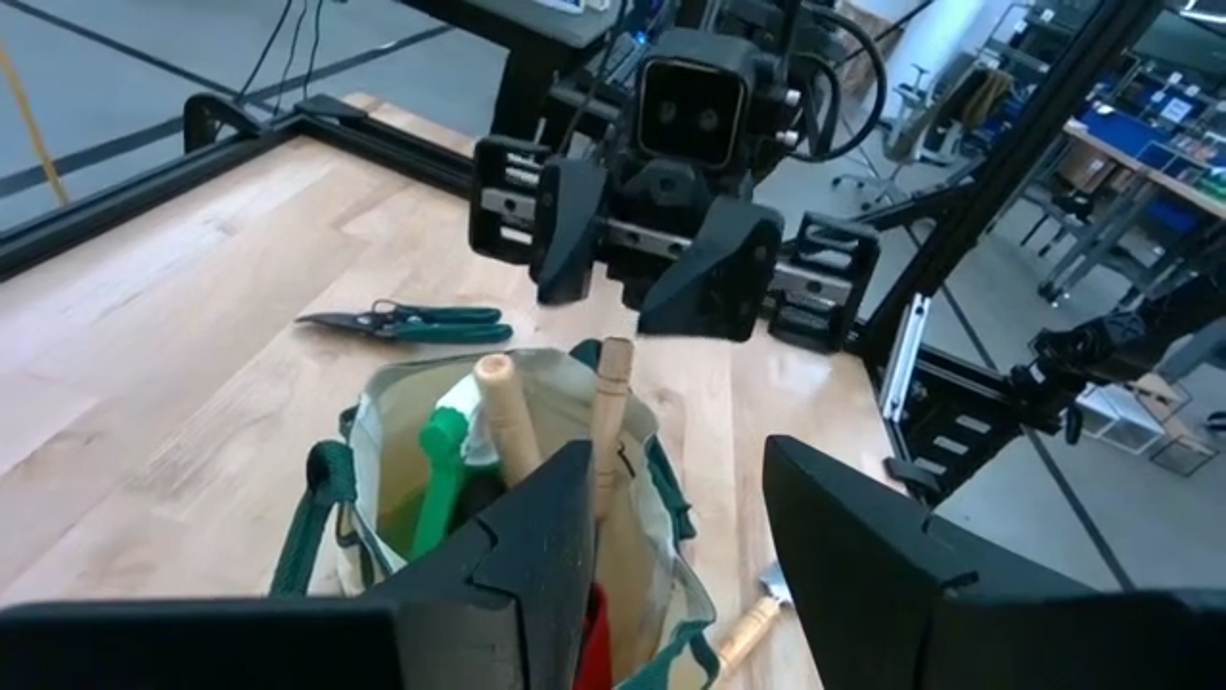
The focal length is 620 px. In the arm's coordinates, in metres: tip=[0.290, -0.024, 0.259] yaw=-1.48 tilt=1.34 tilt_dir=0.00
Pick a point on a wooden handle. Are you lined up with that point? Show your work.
Wooden handle: pixel (615, 365)
Spot straight below the gripper: below the image
Gap right in the image ≈ 0.025 m
Gap up in the image ≈ 0.166 m
Image right, in the arm's axes = (cos(yaw), sin(yaw)) = (cos(-1.48), sin(-1.48)) = (0.091, -0.996)
Image up, in the arm's axes = (-sin(yaw), cos(yaw)) = (0.996, 0.091)
Move = gap right × image right + gap up × image up = 0.025 × (0.091, -0.996) + 0.166 × (0.996, 0.091) = (0.168, -0.010) m
New position = tip + move = (0.290, -0.024) + (0.168, -0.010) = (0.458, -0.034) m
Length of the move = √(0.168² + (-0.010)²) = 0.168 m
Lined up (within 0.02 m)? 0.168 ≥ 0.02, so no
